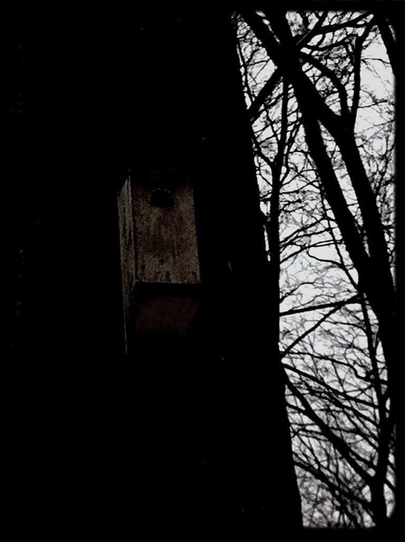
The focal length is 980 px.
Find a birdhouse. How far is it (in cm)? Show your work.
Location: (158, 251)
Edges: (157, 170), (160, 331)
Apparent size = √((160 - 157)² + (331 - 170)²) = 161 px
Real size ≈ 31.0 cm
Depth = focal length · real size / apparent size = 980 · 31.0 / 161 = 188.7 cm
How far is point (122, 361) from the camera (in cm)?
187.3
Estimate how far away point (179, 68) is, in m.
2.225
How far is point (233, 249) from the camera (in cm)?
213.2
